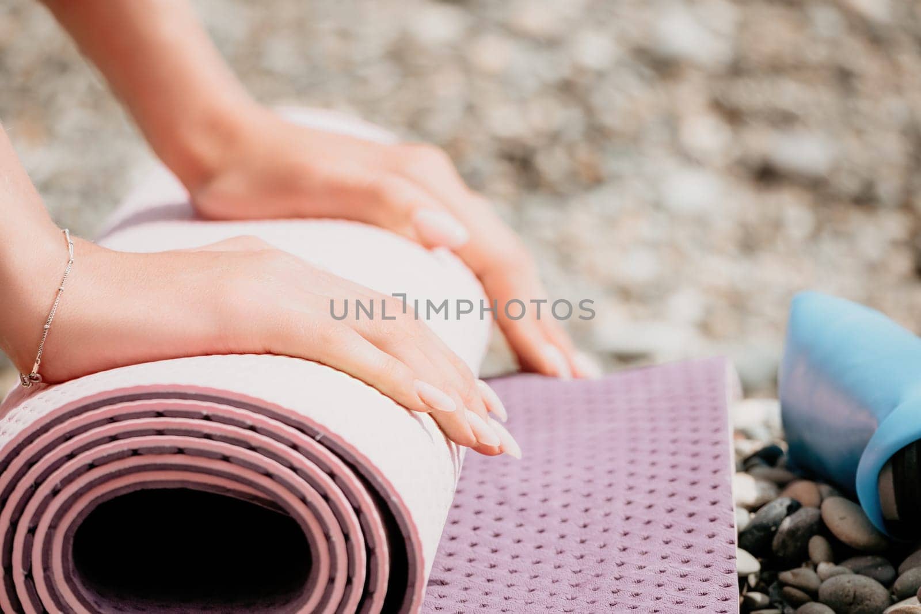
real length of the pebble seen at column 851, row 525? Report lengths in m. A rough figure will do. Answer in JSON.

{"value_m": 0.03}

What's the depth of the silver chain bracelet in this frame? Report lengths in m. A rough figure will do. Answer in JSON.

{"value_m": 0.44}

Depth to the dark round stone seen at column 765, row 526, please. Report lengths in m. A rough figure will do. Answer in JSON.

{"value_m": 0.54}

